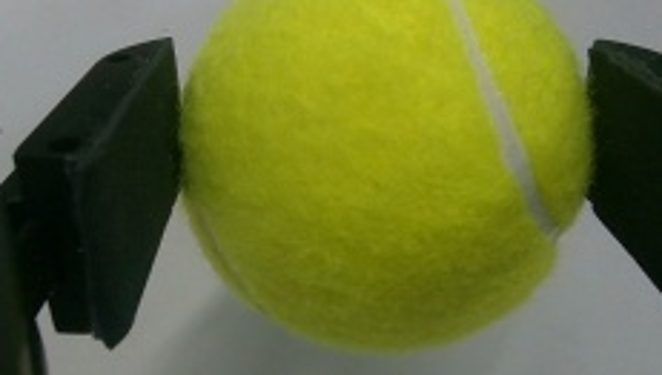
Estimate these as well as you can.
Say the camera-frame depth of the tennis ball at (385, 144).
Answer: ~0.073 m
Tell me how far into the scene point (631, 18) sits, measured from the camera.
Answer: ~0.235 m
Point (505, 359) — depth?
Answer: ~0.172 m
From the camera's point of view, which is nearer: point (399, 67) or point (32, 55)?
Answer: point (399, 67)
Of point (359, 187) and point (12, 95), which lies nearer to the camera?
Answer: point (359, 187)
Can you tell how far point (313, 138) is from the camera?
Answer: ~0.073 m
